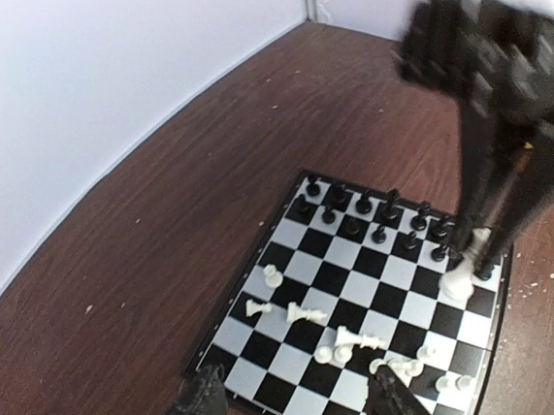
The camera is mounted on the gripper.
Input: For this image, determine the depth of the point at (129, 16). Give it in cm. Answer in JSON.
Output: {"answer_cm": 42.8}
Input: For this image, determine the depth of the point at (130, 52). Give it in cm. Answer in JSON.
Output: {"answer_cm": 46.4}
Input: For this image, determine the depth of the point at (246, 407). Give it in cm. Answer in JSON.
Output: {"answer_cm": 26.2}
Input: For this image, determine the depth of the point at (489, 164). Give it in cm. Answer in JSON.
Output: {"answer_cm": 11.8}
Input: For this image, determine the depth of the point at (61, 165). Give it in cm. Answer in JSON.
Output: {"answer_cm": 45.0}
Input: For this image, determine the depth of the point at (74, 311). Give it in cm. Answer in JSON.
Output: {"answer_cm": 36.2}
